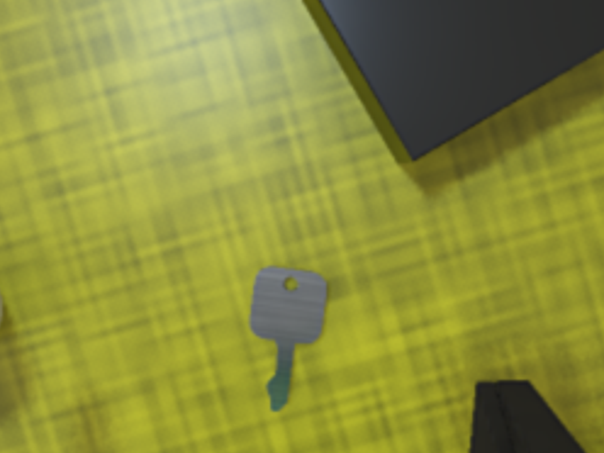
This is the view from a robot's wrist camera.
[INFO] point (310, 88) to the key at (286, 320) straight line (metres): 0.065
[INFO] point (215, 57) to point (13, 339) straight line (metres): 0.099
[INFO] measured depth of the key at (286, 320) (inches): 8.9
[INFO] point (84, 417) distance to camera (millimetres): 234
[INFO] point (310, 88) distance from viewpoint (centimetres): 22.6
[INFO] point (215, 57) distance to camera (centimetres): 22.6
